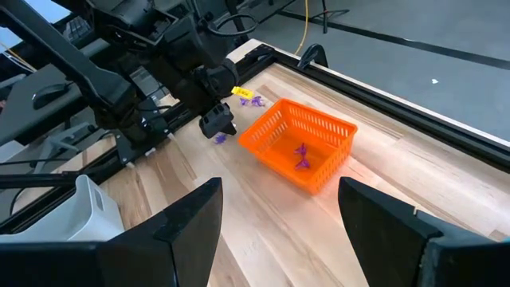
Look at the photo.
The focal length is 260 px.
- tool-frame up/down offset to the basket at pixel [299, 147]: 10.4 centimetres down
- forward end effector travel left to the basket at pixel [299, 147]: 30.7 centimetres
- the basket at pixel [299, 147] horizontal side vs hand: right
